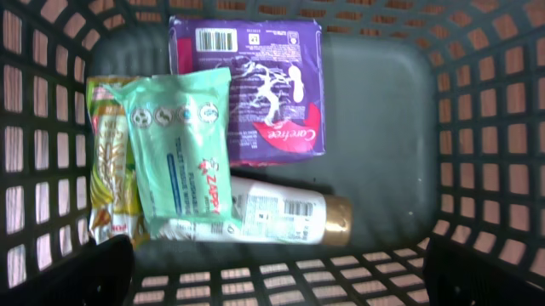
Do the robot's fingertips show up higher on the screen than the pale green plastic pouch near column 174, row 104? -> nope
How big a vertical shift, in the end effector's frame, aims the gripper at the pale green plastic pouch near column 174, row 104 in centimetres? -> up 1.7 cm
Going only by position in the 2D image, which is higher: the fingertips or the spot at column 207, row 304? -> the fingertips
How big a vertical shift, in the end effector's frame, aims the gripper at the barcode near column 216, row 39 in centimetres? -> up 5.7 cm
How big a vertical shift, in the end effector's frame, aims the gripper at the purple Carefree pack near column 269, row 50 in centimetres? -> up 4.8 cm
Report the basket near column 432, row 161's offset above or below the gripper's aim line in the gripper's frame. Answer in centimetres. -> down 7.5 cm
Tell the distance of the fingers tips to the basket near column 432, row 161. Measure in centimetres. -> 28.9 cm
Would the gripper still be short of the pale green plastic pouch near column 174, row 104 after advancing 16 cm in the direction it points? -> nope
